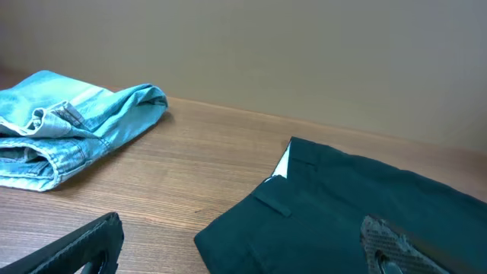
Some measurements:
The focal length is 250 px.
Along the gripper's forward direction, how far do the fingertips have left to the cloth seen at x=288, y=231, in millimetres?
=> Close to 157mm.
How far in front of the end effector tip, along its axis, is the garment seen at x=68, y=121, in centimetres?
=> Still 21.5cm.
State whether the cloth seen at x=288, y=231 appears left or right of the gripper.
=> Going by the photo, right.
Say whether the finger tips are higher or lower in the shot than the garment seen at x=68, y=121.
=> In the shot, the finger tips appear lower than the garment seen at x=68, y=121.
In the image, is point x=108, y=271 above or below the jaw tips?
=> Point x=108, y=271 appears below the jaw tips in the image.
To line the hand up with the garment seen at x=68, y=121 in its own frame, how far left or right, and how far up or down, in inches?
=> To center the garment seen at x=68, y=121 on the tool axis, the gripper moves 8.7in to the left and 1.8in down.
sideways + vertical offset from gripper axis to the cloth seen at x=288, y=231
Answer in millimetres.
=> In the tool frame, pointing the fingers straight at the cloth seen at x=288, y=231 calls for a shift of 56mm to the right and 172mm down.
